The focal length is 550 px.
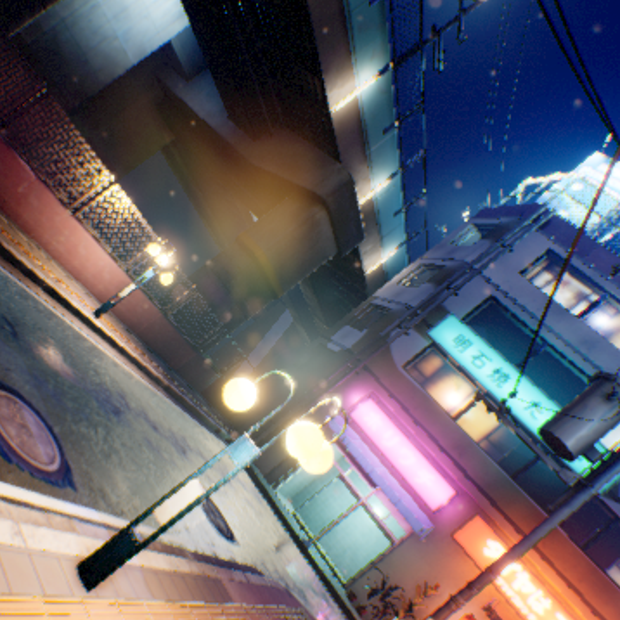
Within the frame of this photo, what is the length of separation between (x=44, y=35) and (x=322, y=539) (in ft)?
72.4

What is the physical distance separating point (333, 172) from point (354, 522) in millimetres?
13888

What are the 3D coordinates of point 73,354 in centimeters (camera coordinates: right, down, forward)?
(-413, 78, 924)

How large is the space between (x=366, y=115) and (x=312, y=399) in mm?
10557

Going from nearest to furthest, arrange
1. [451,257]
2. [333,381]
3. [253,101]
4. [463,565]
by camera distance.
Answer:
[463,565] < [253,101] < [333,381] < [451,257]

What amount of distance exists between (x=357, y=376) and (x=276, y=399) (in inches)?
150

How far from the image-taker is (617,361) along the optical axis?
67.5 ft

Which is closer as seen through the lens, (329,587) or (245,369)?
(329,587)

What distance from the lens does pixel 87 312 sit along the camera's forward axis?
38.6 ft

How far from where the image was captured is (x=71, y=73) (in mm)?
20961

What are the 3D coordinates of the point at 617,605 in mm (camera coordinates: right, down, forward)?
(9008, 8786, 17194)

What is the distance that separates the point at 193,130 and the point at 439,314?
13.7 meters

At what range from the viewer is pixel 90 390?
8.66 m

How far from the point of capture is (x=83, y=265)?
13.1m

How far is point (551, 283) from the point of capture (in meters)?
23.1

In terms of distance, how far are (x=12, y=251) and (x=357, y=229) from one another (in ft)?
50.0

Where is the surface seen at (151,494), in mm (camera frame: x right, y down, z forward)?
(-2326, 2697, 7803)

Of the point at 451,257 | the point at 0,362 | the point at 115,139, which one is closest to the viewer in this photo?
the point at 0,362

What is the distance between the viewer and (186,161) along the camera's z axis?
41.6 m

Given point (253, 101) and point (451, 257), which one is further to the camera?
point (451, 257)

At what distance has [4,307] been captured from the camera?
7595 mm

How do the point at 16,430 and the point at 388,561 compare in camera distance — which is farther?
the point at 388,561

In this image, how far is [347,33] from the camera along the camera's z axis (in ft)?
55.2
